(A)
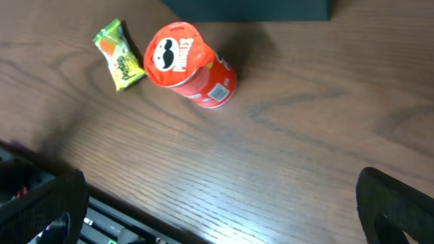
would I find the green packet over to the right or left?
left

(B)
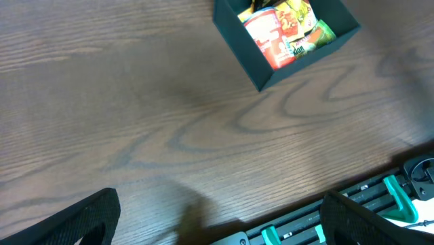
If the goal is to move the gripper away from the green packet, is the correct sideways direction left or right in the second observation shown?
left

